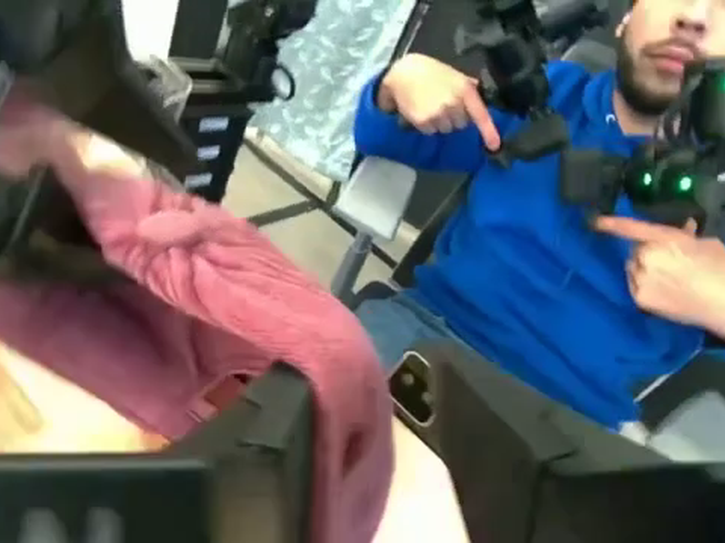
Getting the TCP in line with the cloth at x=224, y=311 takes 3.6cm to the left and 1.2cm up.
